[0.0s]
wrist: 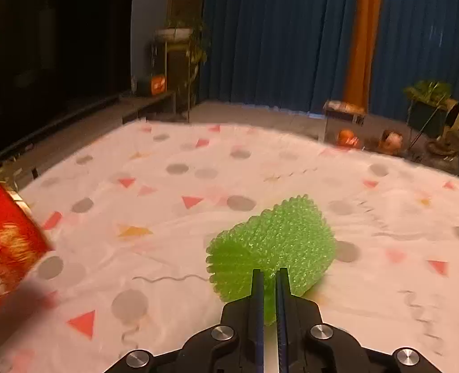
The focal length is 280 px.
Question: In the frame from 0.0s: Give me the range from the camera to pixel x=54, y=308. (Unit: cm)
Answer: Roughly 18.3 cm

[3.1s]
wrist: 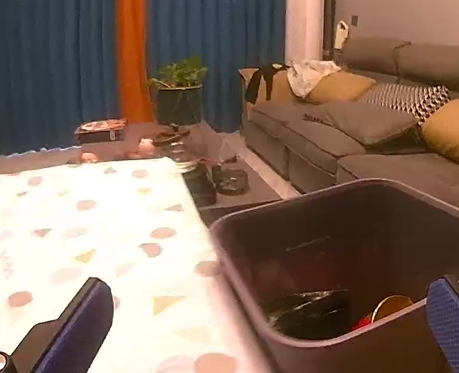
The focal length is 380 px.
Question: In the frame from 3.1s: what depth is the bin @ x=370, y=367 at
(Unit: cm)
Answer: Roughly 22.8 cm

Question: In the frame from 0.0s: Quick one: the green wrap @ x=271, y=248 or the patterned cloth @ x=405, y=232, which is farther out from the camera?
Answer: The patterned cloth

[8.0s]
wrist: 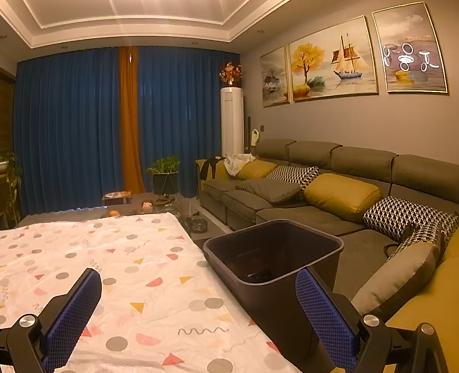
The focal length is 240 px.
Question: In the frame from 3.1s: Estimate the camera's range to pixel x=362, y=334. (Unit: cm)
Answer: Roughly 21.2 cm

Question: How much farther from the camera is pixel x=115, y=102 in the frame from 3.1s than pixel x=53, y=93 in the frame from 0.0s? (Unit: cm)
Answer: 197.1 cm

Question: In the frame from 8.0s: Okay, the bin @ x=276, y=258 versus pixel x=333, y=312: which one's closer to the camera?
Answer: Pixel x=333, y=312

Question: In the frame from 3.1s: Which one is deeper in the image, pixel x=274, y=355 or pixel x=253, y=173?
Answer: Pixel x=253, y=173

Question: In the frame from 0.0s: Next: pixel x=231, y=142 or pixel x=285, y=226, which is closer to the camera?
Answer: Pixel x=285, y=226

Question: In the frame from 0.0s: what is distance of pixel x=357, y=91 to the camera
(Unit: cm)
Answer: Roughly 265.4 cm

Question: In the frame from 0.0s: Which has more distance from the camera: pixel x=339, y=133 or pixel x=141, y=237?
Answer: Pixel x=339, y=133

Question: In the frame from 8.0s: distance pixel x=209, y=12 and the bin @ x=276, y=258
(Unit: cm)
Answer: Roughly 327.2 cm

